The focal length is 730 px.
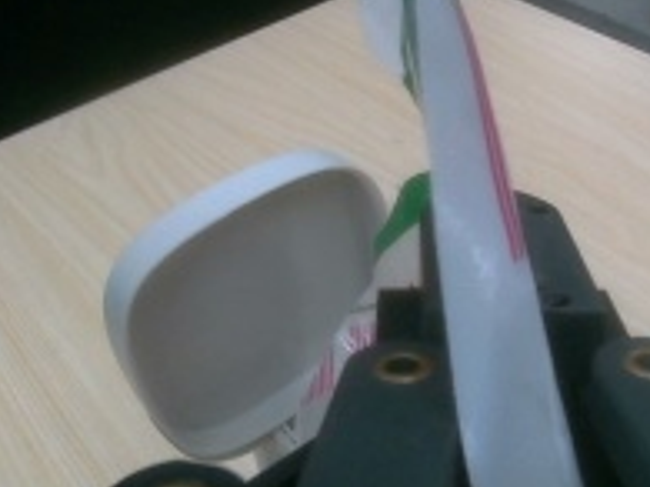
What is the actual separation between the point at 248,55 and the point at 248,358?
1.311ft

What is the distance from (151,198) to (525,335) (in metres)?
0.393

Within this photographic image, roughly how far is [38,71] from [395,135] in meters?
0.447

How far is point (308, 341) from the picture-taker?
0.666 feet

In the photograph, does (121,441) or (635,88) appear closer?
(121,441)

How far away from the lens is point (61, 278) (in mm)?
409

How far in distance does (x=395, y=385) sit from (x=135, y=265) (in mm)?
99

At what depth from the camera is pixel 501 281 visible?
0.264 feet

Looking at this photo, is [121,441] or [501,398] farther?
[121,441]

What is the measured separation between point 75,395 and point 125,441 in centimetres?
3.9

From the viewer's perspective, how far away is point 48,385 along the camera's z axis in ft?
1.184

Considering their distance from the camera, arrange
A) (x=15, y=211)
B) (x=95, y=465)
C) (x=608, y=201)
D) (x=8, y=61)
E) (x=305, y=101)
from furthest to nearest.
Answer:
(x=8, y=61)
(x=305, y=101)
(x=15, y=211)
(x=608, y=201)
(x=95, y=465)

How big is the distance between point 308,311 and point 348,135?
0.949 ft

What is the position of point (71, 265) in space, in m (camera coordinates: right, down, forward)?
(-0.135, 0.011, 0.414)

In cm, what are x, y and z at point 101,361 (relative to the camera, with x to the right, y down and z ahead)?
(-10.5, 5.6, 36.6)

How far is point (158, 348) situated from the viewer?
0.167 meters

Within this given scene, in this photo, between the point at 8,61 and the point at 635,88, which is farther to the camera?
the point at 8,61

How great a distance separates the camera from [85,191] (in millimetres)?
457

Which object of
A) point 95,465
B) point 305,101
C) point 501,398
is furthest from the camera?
point 305,101

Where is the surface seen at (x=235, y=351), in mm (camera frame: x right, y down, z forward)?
(-21, 26, 184)

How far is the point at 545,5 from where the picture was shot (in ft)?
6.040

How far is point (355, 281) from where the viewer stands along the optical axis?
20.3cm

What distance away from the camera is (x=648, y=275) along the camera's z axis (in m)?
0.363
